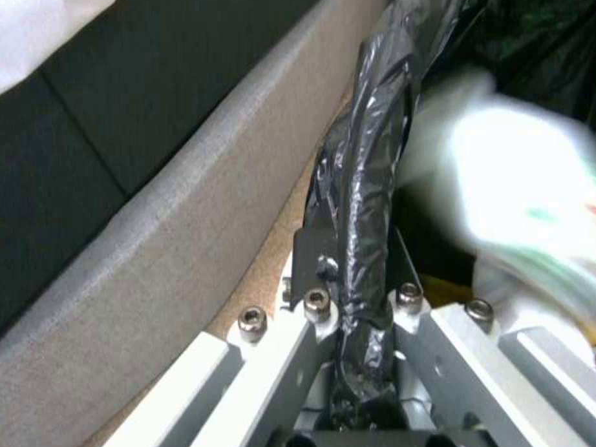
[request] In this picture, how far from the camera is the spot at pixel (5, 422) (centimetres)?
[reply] Approx. 31.3 centimetres
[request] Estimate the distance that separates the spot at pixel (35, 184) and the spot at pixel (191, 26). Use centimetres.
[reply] Approx. 17.8 centimetres
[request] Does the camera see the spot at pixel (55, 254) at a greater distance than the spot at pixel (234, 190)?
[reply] No
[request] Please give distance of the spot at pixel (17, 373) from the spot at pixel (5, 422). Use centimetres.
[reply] Approx. 5.6 centimetres
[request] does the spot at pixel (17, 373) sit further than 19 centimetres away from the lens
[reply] Yes
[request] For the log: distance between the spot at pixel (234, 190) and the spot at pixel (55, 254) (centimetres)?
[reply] Approx. 19.5 centimetres
